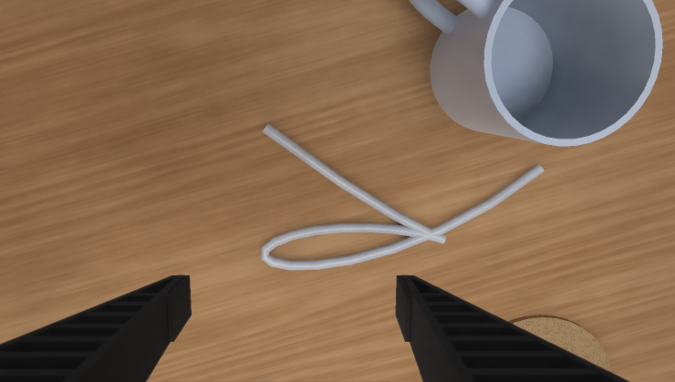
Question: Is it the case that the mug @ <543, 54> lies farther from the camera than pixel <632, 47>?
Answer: yes

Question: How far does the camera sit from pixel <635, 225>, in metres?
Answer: Somewhere near 0.313 metres.

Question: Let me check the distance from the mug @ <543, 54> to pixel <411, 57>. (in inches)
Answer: Around 3.0 inches, point to point.

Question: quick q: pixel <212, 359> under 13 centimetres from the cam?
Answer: no

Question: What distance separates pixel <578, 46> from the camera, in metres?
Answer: Roughly 0.257 metres.

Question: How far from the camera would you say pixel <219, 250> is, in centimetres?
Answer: 29.9 centimetres or so.

